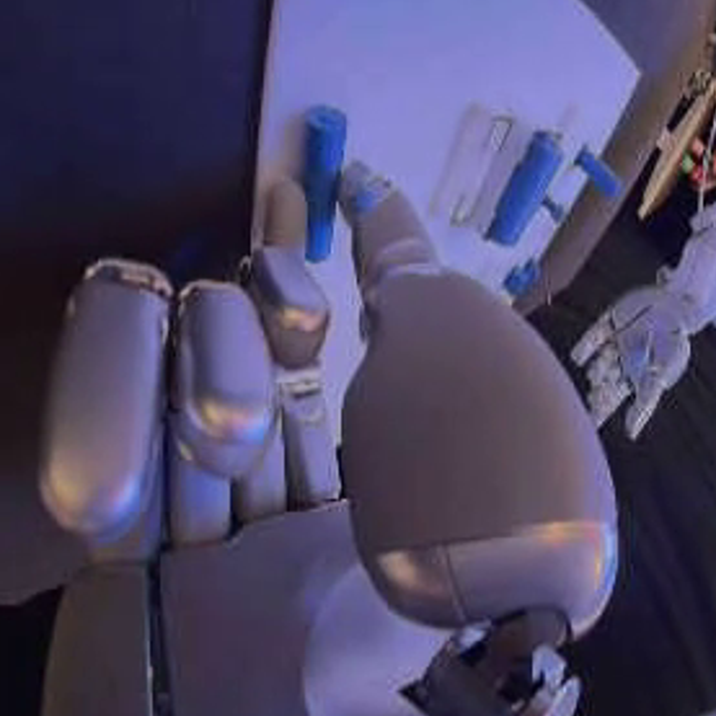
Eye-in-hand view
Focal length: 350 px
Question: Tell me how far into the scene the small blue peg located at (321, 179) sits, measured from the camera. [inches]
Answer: 4.4 in.

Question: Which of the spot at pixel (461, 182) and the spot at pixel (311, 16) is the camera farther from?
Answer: The spot at pixel (461, 182).

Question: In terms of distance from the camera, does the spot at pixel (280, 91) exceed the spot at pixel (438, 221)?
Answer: No.

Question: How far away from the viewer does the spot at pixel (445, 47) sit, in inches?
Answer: 4.7 in.

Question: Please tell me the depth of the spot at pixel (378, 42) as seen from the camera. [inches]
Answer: 4.0 in.

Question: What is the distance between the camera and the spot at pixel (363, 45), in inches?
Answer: 3.9 in.

